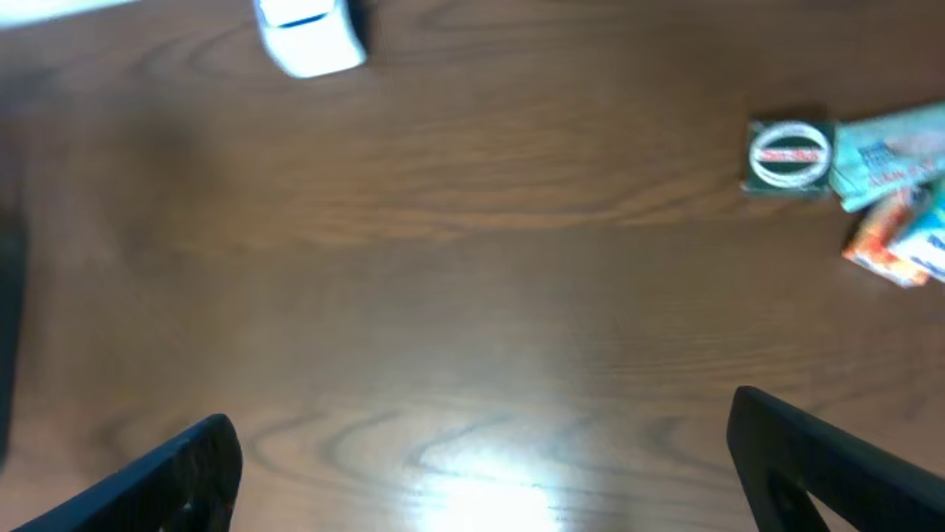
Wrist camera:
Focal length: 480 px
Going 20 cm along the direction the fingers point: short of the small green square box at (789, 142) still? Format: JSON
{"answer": true}
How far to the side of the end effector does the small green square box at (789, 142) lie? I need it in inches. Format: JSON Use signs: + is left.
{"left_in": -10.9}
